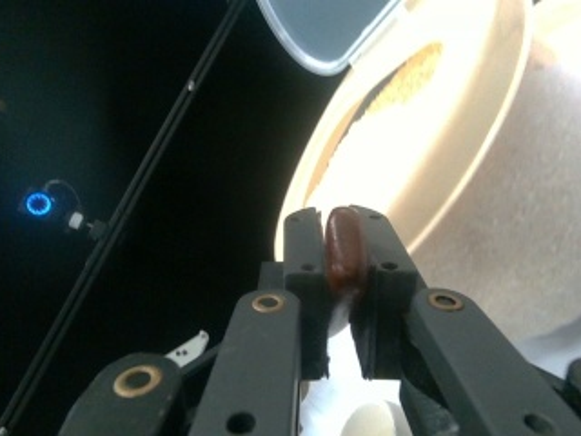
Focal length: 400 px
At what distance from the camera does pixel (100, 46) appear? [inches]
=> About 46.2 inches.
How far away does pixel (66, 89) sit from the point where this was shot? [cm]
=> That's 113.0 centimetres.
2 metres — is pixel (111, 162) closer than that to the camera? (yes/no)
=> Yes.
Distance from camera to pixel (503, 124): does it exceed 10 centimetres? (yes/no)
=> Yes.
